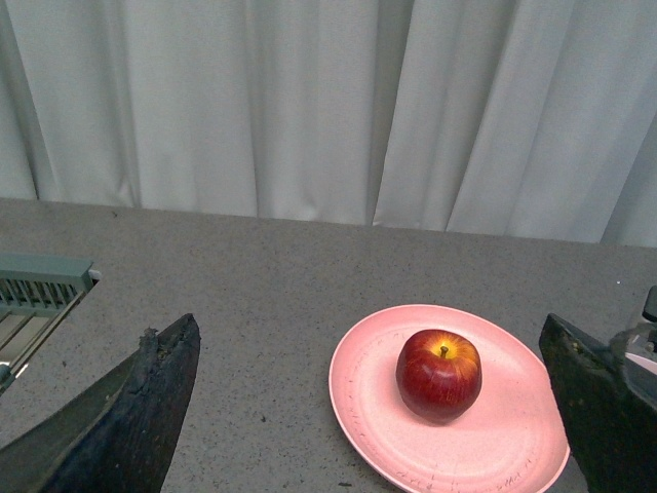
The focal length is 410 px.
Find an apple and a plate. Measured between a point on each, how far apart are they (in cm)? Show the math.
Apple: at (438, 364), depth ≈ 35.7 cm
Plate: at (505, 446), depth ≈ 37.0 cm
Difference in the image plane ≈ 10.2 cm
Depth difference = 37.0 - 35.7 = 1.3 cm
Straight-line distance = √(difference in the image plane² + depth difference²) = √(10.2² + 1.3²) = 10.3 cm
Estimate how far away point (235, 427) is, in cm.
38.1
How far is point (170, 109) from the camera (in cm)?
62.5
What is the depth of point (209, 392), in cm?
41.2
